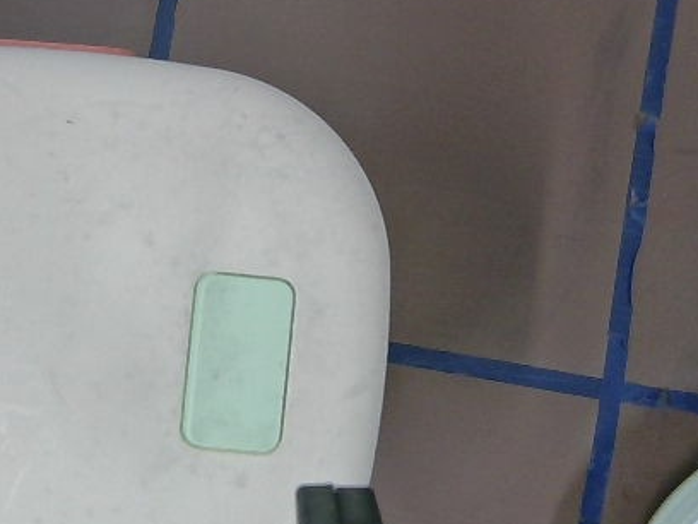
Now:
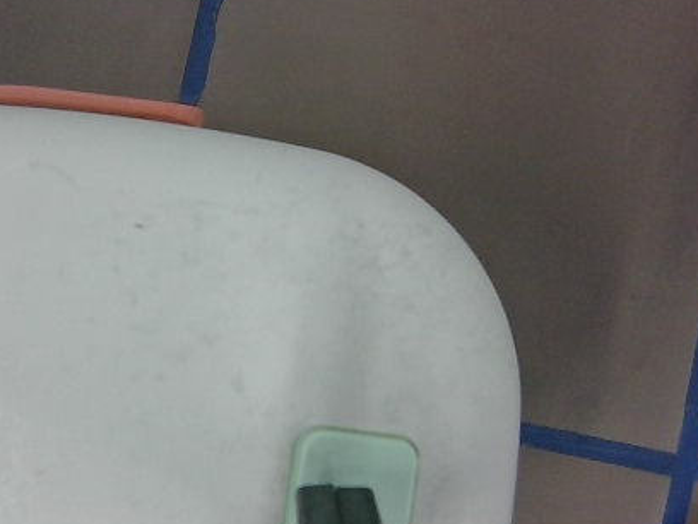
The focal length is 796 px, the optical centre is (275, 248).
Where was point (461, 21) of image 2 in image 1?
[389, 2]
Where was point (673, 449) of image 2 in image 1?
[599, 374]
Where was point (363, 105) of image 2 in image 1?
[306, 78]
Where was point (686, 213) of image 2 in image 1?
[599, 161]
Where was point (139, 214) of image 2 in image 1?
[69, 113]
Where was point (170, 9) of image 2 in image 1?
[135, 3]
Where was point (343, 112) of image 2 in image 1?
[288, 85]
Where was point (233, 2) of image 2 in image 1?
out of view
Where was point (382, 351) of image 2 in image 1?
[262, 211]
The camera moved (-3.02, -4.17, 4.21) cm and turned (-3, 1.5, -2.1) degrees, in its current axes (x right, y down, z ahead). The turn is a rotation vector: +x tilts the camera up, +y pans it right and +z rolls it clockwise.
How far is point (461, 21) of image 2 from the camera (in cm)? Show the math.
In image 1: (389, 2)
Lens distortion: small
Without the rotation = (389, 2) rotated by (3, -1.5, 2.1) degrees = (379, -39)
Disparity in x = 379 − 461 = -82 px
Pixels from centre = 379 − 275 = 104 px
Depth = (focal length × move right − pixels from centre × move ahead) ÷ disparity = (796 × (-3.02) − 104 × 4.21) ÷ (-82) = (-2403.92 − 437.84) ÷ (-82) = -2841.76 ÷ (-82) = 34.7 cm
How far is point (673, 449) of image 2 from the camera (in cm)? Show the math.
In image 1: (599, 374)
Lens distortion: small
Without the rotation = (599, 374) rotated by (3, -1.5, 2.1) degrees = (569, 342)
Disparity in y = 342 − 449 = -107 px
Pixels from centre = 342 − 248 = 94 px
Depth = (focal length × move down − pixels from centre × move ahead) ÷ disparity = (796 × (-4.17) − 94 × 4.21) ÷ (-107) = (-3319.32 − 395.74) ÷ (-107) = -3715.06 ÷ (-107) = 34.7 cm
